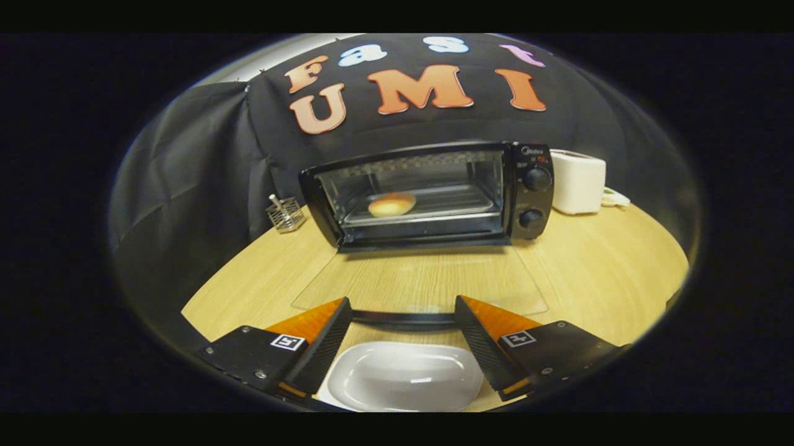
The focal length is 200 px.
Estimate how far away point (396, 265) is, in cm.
33.3
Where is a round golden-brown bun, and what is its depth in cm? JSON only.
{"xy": [391, 204], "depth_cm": 35.8}
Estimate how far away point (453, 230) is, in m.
0.326
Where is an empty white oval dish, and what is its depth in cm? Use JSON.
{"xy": [406, 375], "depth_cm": 15.1}
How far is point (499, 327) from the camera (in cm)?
9.1
